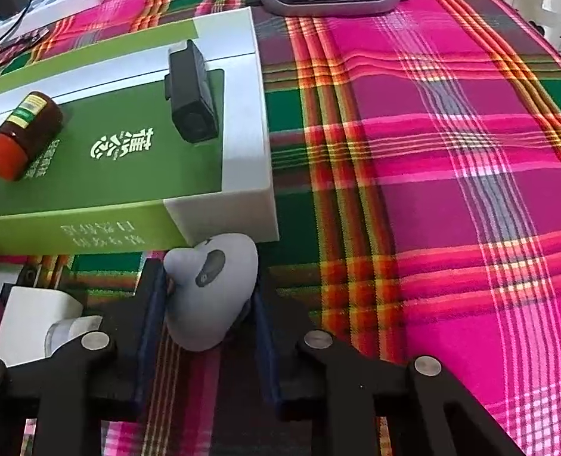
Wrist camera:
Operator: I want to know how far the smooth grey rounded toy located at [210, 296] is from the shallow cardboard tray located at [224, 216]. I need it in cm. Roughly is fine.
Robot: 4 centimetres
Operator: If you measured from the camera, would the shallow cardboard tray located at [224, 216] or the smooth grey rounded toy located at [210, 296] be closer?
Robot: the smooth grey rounded toy
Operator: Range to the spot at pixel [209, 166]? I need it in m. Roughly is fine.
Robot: 0.17 metres
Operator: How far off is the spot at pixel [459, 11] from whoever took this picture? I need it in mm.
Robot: 244 millimetres
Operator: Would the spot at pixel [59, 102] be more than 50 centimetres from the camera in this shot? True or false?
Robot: false
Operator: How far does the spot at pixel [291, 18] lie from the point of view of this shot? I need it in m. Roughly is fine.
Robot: 0.25 metres
